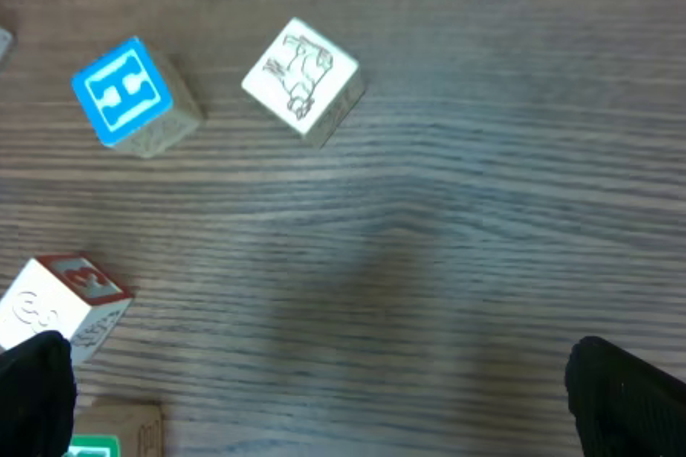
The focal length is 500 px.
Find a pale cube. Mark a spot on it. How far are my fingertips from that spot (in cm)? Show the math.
Where the fingertips would meet: pixel (330, 361), depth ≈ 9.5 cm
Pale cube: pixel (66, 298), depth ≈ 16.9 cm
Ahead = object depth − fingertip depth = 16.9 − 9.5 = 7.4 cm
Right of the fingertips ≈ -9.1 cm
Down from the fingertips ≈ 0.6 cm
Total distance = √(ahead² + right² + down²) = √(7.4² + (-9.1)² + 0.6²) = 11.7 cm
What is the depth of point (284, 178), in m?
0.20
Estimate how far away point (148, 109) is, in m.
0.17
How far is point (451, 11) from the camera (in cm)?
19.3
